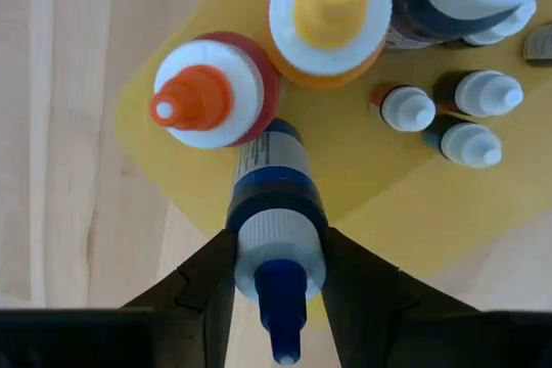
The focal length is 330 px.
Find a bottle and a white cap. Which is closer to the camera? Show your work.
Bottle: at (218, 77), depth ≈ 8.1 cm
White cap: at (469, 142), depth ≈ 13.4 cm
Comparison: 8.1 < 13.4
Answer: bottle
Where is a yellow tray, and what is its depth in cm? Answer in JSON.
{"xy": [424, 209], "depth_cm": 18.3}
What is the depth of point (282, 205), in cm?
10.4
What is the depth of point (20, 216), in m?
0.226
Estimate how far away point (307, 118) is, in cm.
17.6
